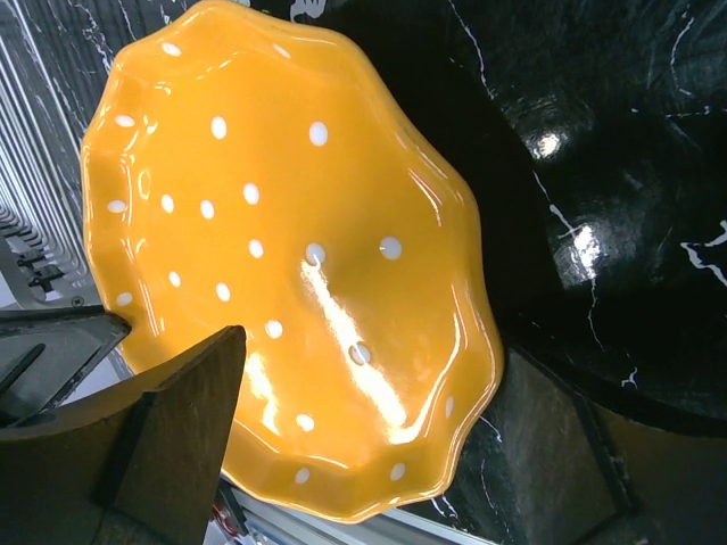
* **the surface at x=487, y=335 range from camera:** 12.4 cm
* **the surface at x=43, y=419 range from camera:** 7.3 cm
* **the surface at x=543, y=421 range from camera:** 9.8 cm
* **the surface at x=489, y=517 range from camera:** 19.1 cm
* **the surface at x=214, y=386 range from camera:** 11.8 cm
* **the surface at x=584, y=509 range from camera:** 8.0 cm
